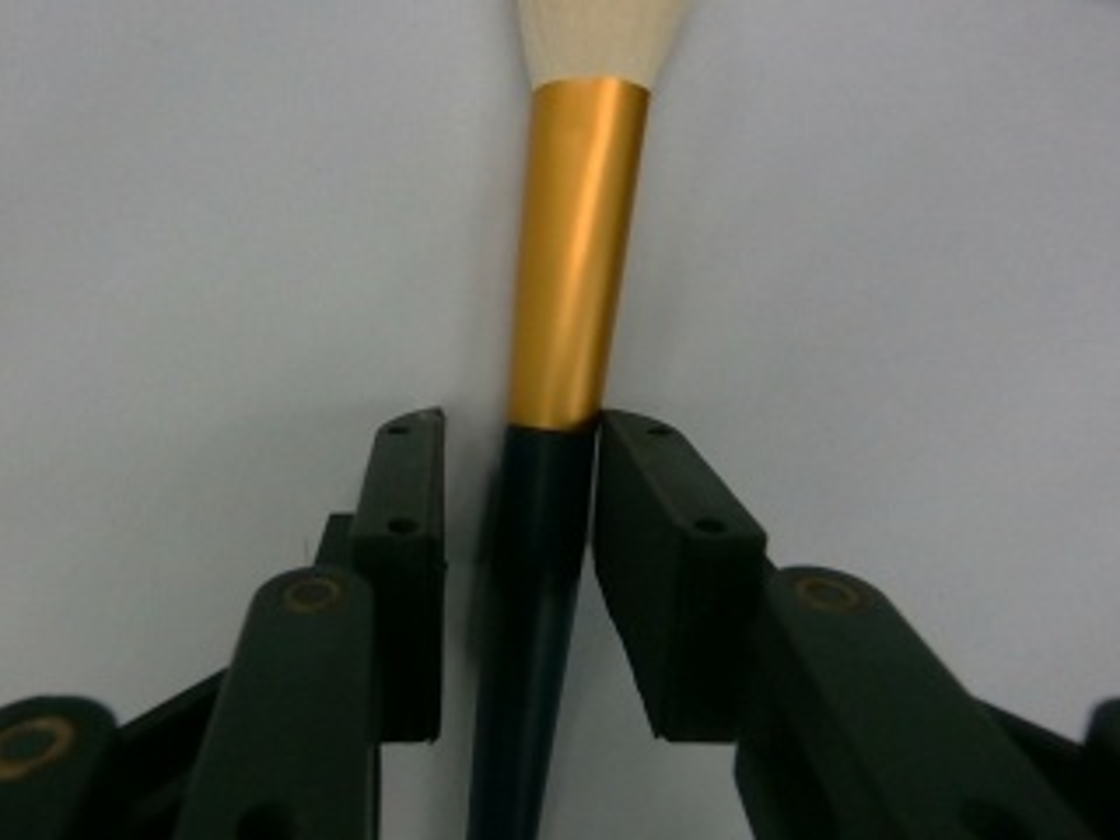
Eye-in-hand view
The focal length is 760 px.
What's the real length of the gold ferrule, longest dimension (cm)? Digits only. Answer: 4.1
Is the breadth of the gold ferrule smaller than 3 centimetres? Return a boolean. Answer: True
